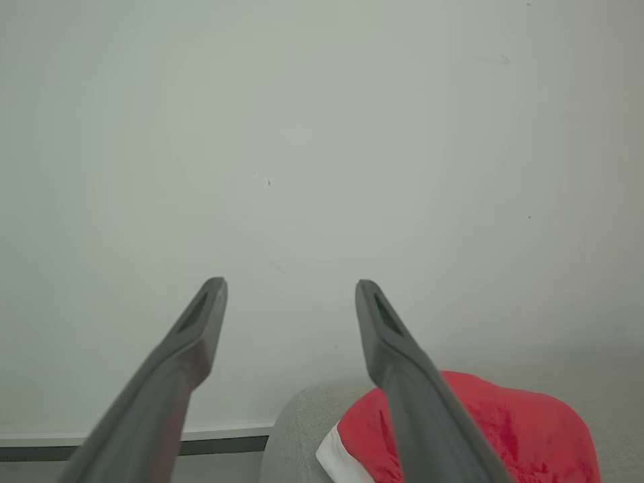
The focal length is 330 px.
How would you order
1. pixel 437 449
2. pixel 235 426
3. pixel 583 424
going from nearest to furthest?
pixel 437 449, pixel 583 424, pixel 235 426

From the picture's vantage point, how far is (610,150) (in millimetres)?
726

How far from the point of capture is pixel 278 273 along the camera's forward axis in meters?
0.631

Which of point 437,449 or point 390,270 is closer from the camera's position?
point 437,449

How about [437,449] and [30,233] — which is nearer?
[437,449]

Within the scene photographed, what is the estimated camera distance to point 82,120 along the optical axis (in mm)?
512

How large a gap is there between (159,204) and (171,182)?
45 mm

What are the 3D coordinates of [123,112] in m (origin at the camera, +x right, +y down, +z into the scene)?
(-0.324, -0.212, 0.524)

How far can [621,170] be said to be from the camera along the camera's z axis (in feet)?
2.431

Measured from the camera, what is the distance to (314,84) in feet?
1.908

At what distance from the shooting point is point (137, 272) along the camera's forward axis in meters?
0.573

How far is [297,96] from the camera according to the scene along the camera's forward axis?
57.9 cm

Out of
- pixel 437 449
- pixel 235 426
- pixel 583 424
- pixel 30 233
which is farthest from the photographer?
pixel 235 426

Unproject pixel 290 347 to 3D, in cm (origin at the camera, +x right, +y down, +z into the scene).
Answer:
(-6.7, 21.9, 66.7)

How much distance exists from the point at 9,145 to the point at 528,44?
3.017 feet

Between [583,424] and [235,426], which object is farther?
[235,426]

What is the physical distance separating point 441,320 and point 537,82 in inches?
19.73

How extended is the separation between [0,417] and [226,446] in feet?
1.510

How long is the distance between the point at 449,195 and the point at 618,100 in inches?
15.90

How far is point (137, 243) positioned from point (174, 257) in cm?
6.9

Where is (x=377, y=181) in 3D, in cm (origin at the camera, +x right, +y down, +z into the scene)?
(10.1, -11.2, 63.8)

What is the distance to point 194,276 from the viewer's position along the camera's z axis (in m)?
0.596

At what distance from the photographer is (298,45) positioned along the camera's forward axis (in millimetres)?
564
